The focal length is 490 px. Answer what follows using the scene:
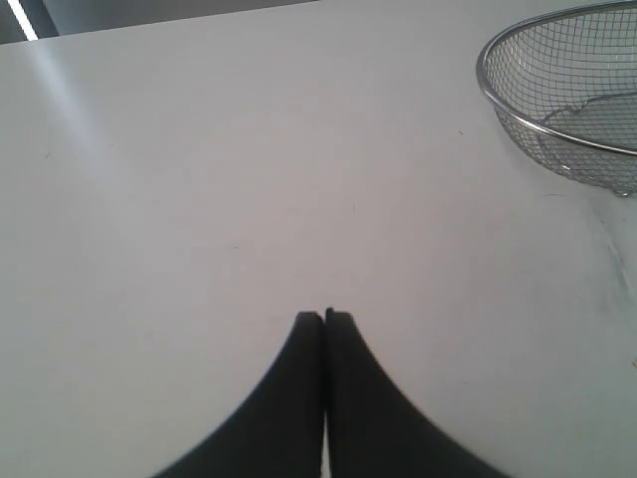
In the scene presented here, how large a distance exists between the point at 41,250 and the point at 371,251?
225 millimetres

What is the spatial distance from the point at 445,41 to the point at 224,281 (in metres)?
0.38

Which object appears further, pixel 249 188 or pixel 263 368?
pixel 249 188

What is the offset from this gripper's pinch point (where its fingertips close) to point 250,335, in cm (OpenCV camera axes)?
(-3.8, 3.3, 14.8)

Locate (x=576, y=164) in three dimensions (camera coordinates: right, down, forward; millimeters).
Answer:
(164, -33, 313)

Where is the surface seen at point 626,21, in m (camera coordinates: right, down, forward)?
(0.256, -0.162, 0.409)

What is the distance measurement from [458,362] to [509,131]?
166mm

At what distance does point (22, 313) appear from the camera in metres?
0.29

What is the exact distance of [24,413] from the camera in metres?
0.24

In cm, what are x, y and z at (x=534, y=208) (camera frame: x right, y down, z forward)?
(14.4, -0.6, 32.6)

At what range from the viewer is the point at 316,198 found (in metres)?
0.35

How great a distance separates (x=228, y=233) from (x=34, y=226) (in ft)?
0.48

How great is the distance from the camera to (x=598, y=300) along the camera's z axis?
26.6 centimetres

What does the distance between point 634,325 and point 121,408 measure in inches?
10.23

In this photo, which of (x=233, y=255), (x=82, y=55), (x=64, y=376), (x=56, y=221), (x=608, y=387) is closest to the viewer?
(x=608, y=387)

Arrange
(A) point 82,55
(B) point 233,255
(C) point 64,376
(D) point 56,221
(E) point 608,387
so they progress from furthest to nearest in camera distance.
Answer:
(A) point 82,55 > (D) point 56,221 > (B) point 233,255 > (C) point 64,376 > (E) point 608,387

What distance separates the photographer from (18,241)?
347 mm

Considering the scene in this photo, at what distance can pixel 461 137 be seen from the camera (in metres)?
0.40

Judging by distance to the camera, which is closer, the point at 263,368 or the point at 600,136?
the point at 263,368

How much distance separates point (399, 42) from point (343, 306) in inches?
14.36

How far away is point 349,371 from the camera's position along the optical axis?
0.288 feet

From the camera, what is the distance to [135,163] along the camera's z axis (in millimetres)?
411

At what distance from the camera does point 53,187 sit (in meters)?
0.40

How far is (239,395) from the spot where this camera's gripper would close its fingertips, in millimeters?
139

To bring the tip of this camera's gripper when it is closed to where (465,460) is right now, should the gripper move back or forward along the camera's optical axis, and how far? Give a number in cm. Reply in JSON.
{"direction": "back", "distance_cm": 5.7}

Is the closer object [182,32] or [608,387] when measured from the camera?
[608,387]

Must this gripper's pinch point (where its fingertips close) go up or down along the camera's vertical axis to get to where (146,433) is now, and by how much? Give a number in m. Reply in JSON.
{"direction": "down", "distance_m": 0.069}
